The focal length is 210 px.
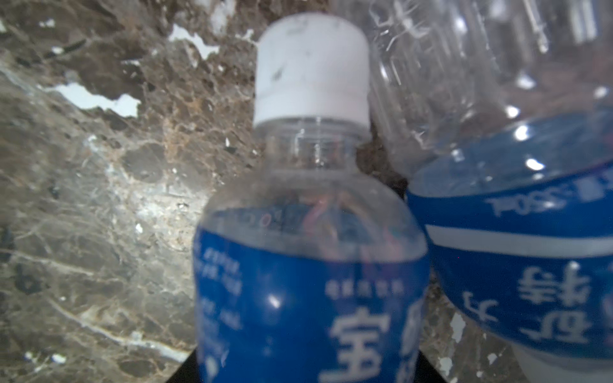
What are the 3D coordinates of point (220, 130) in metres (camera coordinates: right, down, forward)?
(-0.037, -0.027, 0.093)

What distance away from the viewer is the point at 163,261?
9.5cm

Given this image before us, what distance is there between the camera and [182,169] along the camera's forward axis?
0.305ft

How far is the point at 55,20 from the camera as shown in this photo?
8.4cm

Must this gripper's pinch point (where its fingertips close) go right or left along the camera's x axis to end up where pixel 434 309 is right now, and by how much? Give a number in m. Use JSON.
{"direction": "right", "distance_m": 0.068}

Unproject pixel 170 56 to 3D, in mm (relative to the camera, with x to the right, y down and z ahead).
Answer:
(-55, -55, 89)

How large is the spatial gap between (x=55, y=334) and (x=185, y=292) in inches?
2.24

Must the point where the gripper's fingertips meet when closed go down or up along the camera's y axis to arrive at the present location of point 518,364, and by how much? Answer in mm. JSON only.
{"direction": "down", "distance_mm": 37}

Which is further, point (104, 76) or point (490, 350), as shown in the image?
point (490, 350)

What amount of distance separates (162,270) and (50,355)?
2.33 inches

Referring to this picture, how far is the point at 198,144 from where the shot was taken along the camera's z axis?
3.66 inches

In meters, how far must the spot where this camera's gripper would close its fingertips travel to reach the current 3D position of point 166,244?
0.067

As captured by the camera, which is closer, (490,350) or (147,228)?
(147,228)

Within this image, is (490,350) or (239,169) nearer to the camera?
(239,169)

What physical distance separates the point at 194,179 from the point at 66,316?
3.09 inches

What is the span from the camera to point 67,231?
3.56 inches

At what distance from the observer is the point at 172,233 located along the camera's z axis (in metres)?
0.095

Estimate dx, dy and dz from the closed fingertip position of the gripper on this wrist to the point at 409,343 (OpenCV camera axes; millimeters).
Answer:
(28, -15, -39)

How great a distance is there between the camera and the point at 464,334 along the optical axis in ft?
0.375

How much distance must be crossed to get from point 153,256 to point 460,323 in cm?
15.6

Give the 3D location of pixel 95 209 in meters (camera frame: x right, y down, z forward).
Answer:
(-0.088, 0.005, 0.091)

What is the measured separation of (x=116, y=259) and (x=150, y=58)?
8.1cm

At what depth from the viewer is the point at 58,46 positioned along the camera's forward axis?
8.4 cm

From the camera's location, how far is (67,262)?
9.1 centimetres
